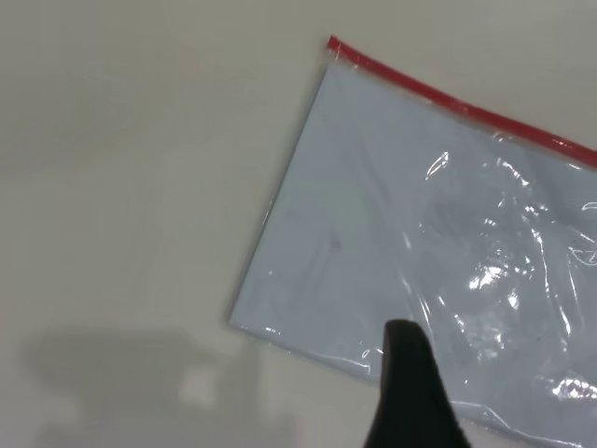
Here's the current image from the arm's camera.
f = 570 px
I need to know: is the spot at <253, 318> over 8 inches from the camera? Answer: yes
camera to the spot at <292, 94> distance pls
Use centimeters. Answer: Somewhere near 43.8 centimeters.
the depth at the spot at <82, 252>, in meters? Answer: It's about 0.375 meters away.
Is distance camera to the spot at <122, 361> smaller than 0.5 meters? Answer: yes
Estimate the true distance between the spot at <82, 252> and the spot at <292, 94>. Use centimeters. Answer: Estimated: 19.0 centimeters.
